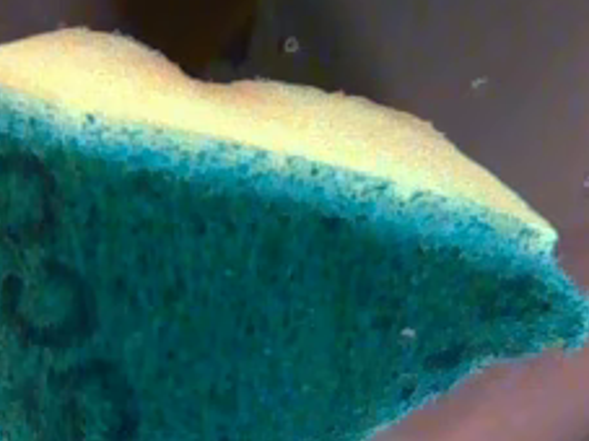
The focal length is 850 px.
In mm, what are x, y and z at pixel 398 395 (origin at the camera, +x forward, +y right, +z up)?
(82, 9, -17)

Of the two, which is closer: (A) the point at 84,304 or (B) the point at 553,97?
(A) the point at 84,304

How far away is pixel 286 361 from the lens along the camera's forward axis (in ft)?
0.252

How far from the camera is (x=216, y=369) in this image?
0.075 m

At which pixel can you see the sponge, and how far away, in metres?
[203, 276], 0.073 metres

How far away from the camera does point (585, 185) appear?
0.553ft

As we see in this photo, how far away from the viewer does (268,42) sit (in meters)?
0.143

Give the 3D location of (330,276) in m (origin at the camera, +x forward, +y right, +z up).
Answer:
(0.076, 0.003, -0.005)

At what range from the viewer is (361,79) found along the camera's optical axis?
0.492ft

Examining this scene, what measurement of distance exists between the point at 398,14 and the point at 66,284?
9.1 centimetres

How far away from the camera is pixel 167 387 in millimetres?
74

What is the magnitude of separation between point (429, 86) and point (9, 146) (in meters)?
0.096

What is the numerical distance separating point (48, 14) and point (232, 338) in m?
0.080

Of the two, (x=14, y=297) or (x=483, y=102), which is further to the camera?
(x=483, y=102)

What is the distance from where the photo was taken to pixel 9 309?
7.4cm

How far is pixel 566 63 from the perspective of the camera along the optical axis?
15.6 centimetres

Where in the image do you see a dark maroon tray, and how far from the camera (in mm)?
[543,68], 155 mm
